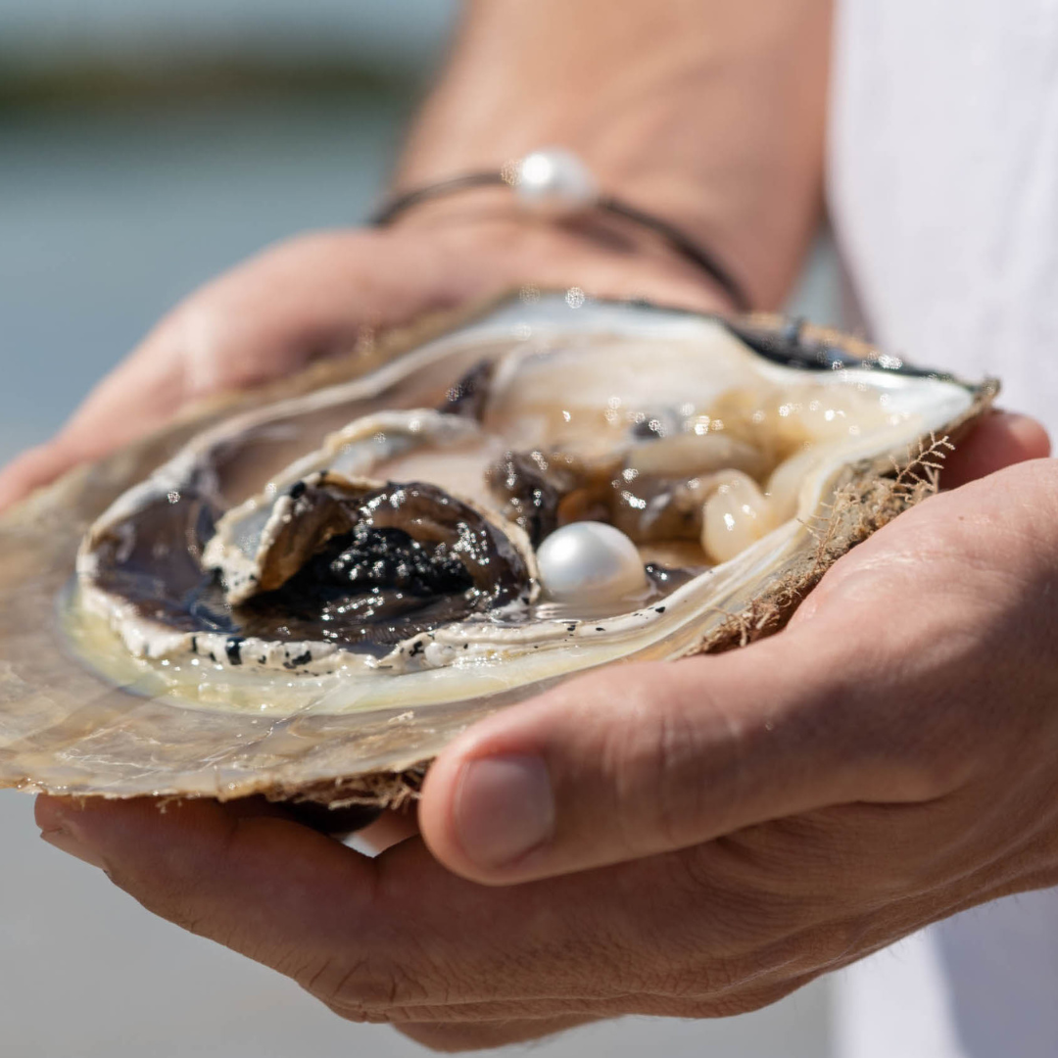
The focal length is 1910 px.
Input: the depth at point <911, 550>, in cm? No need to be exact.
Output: Approx. 18 centimeters
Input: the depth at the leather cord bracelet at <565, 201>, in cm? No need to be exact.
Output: Approx. 33 centimeters
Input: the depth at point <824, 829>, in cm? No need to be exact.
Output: Approx. 18 centimeters
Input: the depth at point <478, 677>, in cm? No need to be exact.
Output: Approx. 20 centimeters
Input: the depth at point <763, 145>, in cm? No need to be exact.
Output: Approx. 35 centimeters
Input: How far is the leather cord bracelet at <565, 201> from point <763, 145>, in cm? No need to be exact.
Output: Approx. 4 centimeters
